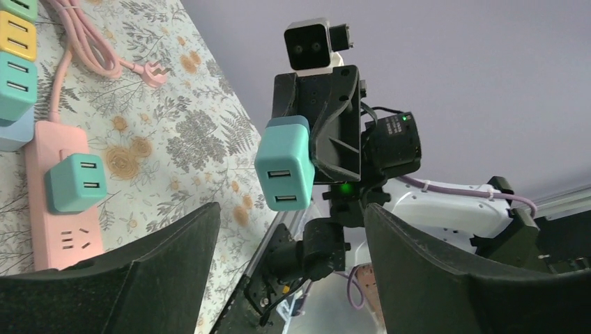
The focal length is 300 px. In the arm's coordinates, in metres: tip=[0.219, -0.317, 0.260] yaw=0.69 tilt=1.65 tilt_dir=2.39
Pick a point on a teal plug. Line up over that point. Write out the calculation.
Teal plug: at (74, 179)
Spot straight below the gripper: (35, 320)
Offset right in the picture ~ -0.055 m (measured parallel to the ground, though from here the point appears right of the landing spot)
Offset up in the picture ~ 0.074 m
Picture right, in the arm's axes = (cos(yaw), sin(yaw)) = (cos(0.69), sin(0.69)) = (0.771, 0.637)
Picture up, in the arm's axes = (-sin(yaw), cos(yaw)) = (-0.637, 0.771)
Move = offset right * picture right + offset up * picture up = -0.055 * (0.771, 0.637) + 0.074 * (-0.637, 0.771) = (-0.090, 0.022) m
Target = tip + move = (0.219, -0.317) + (-0.090, 0.022) = (0.129, -0.295) m
Length of the move = sqrt((-0.090)**2 + 0.022**2) = 0.093 m
Lined up before the move (within 0.02 m)? 0.093 >= 0.02, so no
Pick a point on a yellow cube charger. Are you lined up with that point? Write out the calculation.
Yellow cube charger: at (17, 29)
Spot straight below the gripper: (35, 320)
Offset right in the picture ~ -0.156 m
Offset up in the picture ~ 0.160 m
Picture right, in the arm's axes = (cos(yaw), sin(yaw)) = (cos(0.69), sin(0.69)) = (0.771, 0.637)
Picture up, in the arm's axes = (-sin(yaw), cos(yaw)) = (-0.637, 0.771)
Move = offset right * picture right + offset up * picture up = -0.156 * (0.771, 0.637) + 0.160 * (-0.637, 0.771) = (-0.222, 0.024) m
Target = tip + move = (0.219, -0.317) + (-0.222, 0.024) = (-0.003, -0.293) m
Length of the move = sqrt((-0.222)**2 + 0.024**2) = 0.223 m
Lined up (within 0.02 m)? 0.223 >= 0.02, so no
